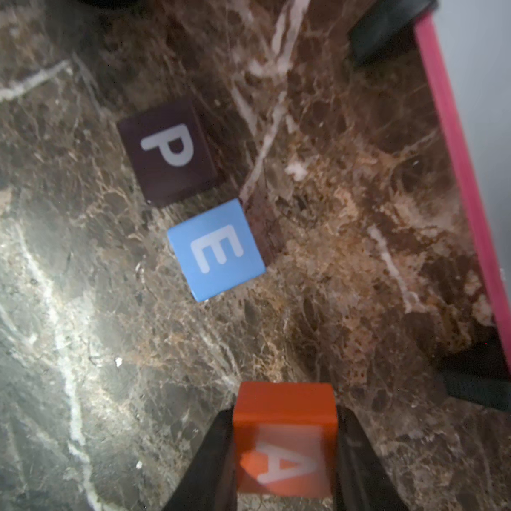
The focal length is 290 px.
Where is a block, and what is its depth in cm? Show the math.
Pixel: (211, 242)
Opposite edges: (181, 266), (252, 235)
Apparent size = √((252 − 181)² + (266 − 235)²) = 77 px
True size ≈ 3.0 cm
Depth = focal length × true size / apparent size = 290 × 3.0 / 77 = 11.3 cm
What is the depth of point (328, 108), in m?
0.127
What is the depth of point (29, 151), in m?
0.119
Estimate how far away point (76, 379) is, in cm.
12.7
